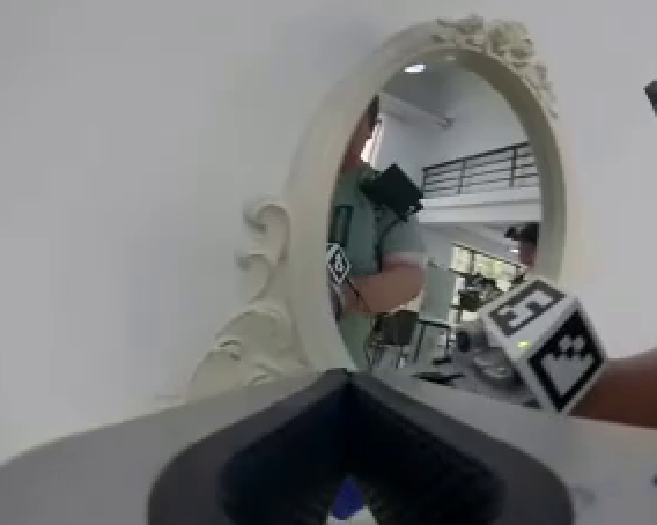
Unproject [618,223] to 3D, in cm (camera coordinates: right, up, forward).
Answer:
(68.8, 6.9, 67.5)

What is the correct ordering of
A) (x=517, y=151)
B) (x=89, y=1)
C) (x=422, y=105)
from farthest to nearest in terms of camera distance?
(x=517, y=151), (x=422, y=105), (x=89, y=1)

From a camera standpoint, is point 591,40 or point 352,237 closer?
point 352,237

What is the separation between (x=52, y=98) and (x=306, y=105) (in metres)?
0.338

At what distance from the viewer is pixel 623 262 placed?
69.5cm

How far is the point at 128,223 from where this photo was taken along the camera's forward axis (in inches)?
15.76

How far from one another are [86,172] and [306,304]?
0.319 m

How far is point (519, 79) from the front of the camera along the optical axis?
0.513m

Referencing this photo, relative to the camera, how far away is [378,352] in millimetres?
517

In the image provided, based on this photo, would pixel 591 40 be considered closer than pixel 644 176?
Yes

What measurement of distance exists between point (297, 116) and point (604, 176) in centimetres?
70.0

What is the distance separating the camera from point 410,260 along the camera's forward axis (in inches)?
20.83

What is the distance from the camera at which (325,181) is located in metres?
0.423

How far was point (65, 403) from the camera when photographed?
1.325 feet

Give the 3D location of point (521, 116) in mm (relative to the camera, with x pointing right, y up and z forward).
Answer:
(372, 270, 570)

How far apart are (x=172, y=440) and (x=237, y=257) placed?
38.2 centimetres

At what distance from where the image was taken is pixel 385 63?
431 mm

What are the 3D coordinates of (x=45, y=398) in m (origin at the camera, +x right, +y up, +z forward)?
(-0.376, -0.196, 0.395)

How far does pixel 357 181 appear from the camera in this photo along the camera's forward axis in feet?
1.561

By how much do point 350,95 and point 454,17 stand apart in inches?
9.77

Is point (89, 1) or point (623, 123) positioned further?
point (623, 123)

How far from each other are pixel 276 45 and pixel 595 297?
2.616 feet

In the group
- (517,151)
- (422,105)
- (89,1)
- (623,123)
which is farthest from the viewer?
(623,123)
